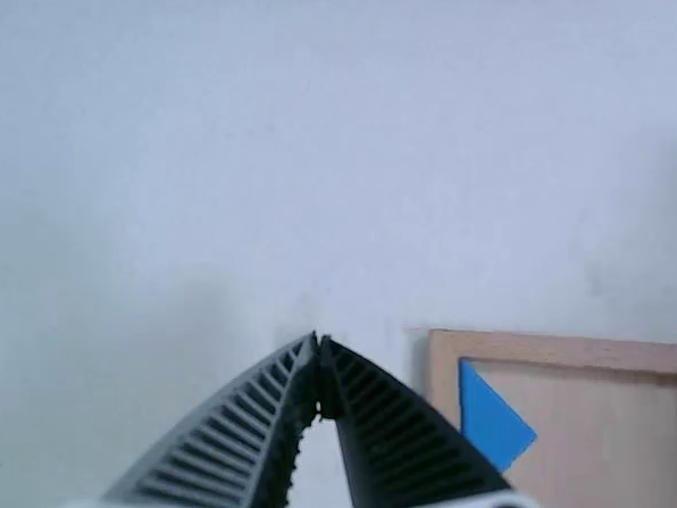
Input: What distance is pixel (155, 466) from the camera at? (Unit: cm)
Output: 8.8 cm, roughly.
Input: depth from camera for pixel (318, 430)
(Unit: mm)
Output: 168 mm, roughly.
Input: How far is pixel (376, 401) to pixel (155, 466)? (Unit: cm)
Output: Approximately 4.3 cm.
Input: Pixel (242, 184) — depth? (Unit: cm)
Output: 19.6 cm, roughly.
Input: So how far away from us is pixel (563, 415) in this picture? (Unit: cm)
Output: Depth: 16.5 cm.
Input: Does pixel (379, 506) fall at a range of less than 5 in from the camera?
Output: yes
